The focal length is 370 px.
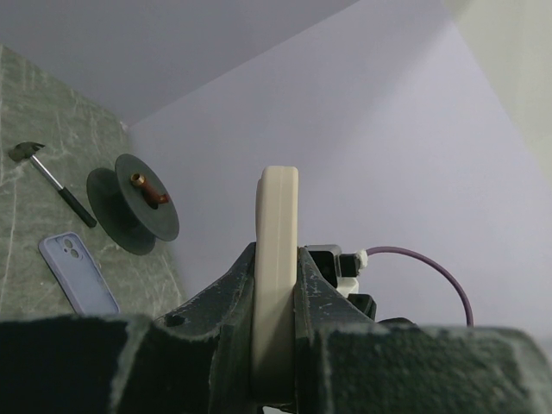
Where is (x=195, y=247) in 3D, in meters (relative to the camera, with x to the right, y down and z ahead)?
(-0.200, 0.102, 0.939)

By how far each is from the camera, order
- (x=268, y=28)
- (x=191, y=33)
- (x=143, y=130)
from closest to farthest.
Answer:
(x=191, y=33) → (x=268, y=28) → (x=143, y=130)

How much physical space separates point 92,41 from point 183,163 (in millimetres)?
339

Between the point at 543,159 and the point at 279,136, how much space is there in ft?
2.08

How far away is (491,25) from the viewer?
0.89 metres

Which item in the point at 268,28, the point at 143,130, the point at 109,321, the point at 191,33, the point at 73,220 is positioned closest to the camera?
the point at 109,321

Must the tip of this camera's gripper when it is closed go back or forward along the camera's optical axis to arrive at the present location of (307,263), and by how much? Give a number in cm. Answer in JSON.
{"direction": "back", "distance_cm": 2.9}

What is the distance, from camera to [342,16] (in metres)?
0.96

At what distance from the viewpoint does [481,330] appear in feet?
0.11

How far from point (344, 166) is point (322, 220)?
5.67 inches

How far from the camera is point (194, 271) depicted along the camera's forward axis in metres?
0.93

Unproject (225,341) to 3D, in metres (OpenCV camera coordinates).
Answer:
(-0.008, 0.023, 0.063)

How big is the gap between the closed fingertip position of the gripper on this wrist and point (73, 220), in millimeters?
582

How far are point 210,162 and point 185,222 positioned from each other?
167mm

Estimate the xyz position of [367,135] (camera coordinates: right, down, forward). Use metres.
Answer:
(0.226, -0.175, 0.905)

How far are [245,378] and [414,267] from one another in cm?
83.5

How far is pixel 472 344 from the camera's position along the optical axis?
0.03m

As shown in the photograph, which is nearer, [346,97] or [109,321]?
[109,321]

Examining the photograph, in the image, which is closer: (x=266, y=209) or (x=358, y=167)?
(x=266, y=209)

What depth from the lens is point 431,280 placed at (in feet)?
2.75

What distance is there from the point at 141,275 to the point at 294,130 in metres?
0.49

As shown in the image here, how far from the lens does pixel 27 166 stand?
1.925 feet

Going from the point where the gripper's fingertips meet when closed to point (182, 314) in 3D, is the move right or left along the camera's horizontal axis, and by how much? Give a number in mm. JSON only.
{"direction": "left", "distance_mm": 22}

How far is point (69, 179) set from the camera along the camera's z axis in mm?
666

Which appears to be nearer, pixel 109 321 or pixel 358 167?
pixel 109 321

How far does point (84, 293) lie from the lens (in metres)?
0.56

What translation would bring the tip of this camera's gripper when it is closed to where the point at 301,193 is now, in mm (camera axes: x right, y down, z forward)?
(61, -51, 762)
